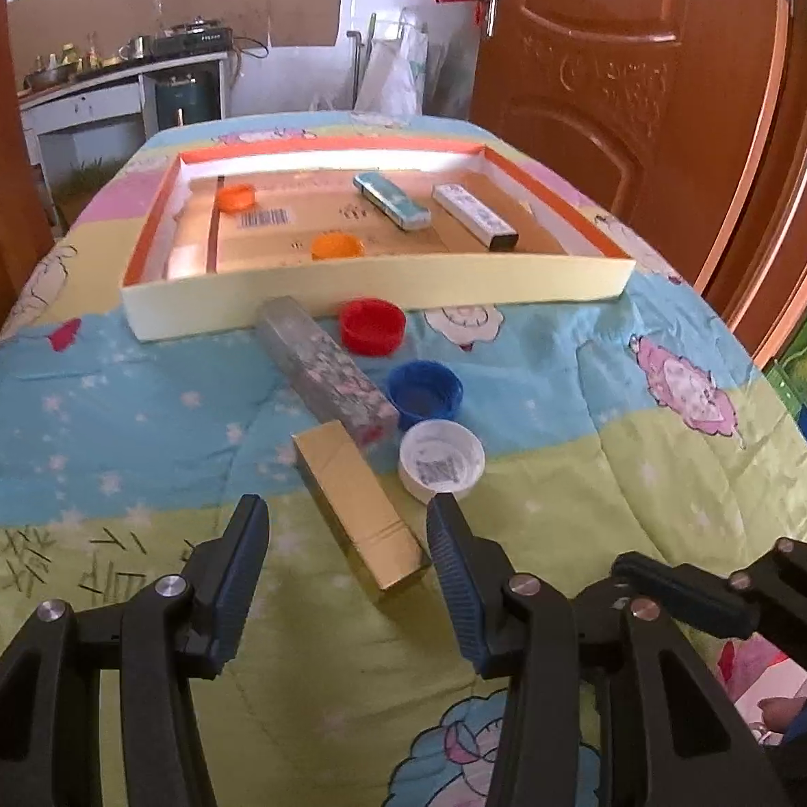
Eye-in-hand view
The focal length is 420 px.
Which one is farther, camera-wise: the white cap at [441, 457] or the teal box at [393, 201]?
teal box
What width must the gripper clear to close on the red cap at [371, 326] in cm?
3.1
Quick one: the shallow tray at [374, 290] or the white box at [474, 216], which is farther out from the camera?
white box
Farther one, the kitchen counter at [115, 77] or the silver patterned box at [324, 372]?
kitchen counter
